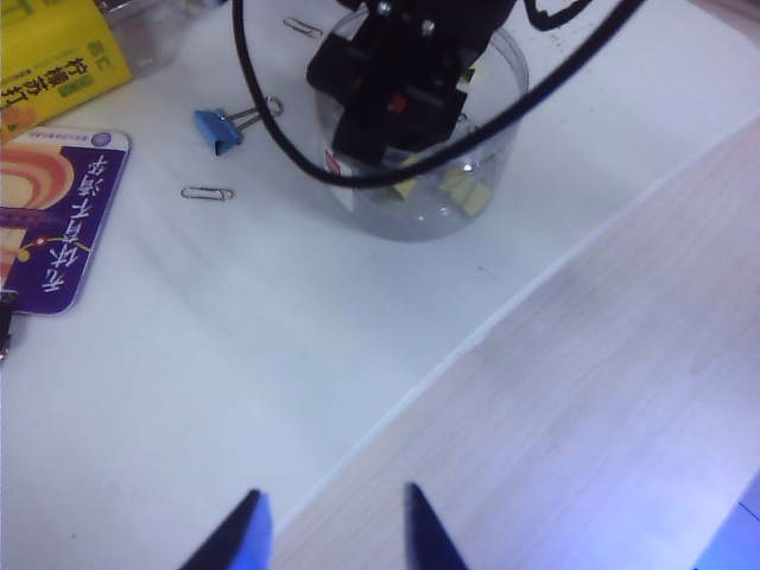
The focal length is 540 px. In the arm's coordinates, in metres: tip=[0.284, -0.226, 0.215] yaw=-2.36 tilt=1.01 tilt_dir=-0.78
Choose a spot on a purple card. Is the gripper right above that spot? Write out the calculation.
Purple card: at (62, 172)
Spot straight below the gripper: (371, 556)
Gap right in the picture ≈ -0.170 m
Gap up in the picture ≈ 0.176 m
Picture right, in the arm's axes = (cos(yaw), sin(yaw)) = (cos(-2.36), sin(-2.36)) = (-0.710, -0.704)
Picture up, in the arm's axes = (-sin(yaw), cos(yaw)) = (0.704, -0.710)
Move = gap right × picture right + gap up × picture up = -0.170 × (-0.710, -0.704) + 0.176 × (0.704, -0.710) = (0.245, -0.005) m
Goal = tip + move = (0.284, -0.226) + (0.245, -0.005) = (0.529, -0.231) m
Distance to move = √(0.245² + (-0.005)²) = 0.245 m
Lined up (within 0.02 m)? 0.245 ≥ 0.02, so no
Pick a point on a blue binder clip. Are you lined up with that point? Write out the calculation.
Blue binder clip: at (217, 127)
Spot straight below the gripper: (371, 556)
Gap right in the picture ≈ -0.092 m
Gap up in the picture ≈ 0.208 m
Picture right, in the arm's axes = (cos(yaw), sin(yaw)) = (cos(-2.36), sin(-2.36)) = (-0.710, -0.704)
Picture up, in the arm's axes = (-sin(yaw), cos(yaw)) = (0.704, -0.710)
Move = gap right × picture right + gap up × picture up = -0.092 × (-0.710, -0.704) + 0.208 × (0.704, -0.710) = (0.212, -0.083) m
Goal = tip + move = (0.284, -0.226) + (0.212, -0.083) = (0.496, -0.309) m
Distance to move = √(0.212² + (-0.083)²) = 0.228 m
Lined up (within 0.02 m)? 0.228 ≥ 0.02, so no
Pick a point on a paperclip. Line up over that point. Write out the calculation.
Paperclip: at (291, 23)
Spot straight below the gripper: (371, 556)
Gap right in the picture ≈ -0.062 m
Gap up in the picture ≈ 0.302 m
Picture right, in the arm's axes = (cos(yaw), sin(yaw)) = (cos(-2.36), sin(-2.36)) = (-0.710, -0.704)
Picture up, in the arm's axes = (-sin(yaw), cos(yaw)) = (0.704, -0.710)
Move = gap right × picture right + gap up × picture up = -0.062 × (-0.710, -0.704) + 0.302 × (0.704, -0.710) = (0.257, -0.171) m
Goal = tip + move = (0.284, -0.226) + (0.257, -0.171) = (0.541, -0.397) m
Distance to move = √(0.257² + (-0.171)²) = 0.309 m
Lined up already (within 0.02 m)? 0.309 ≥ 0.02, so no
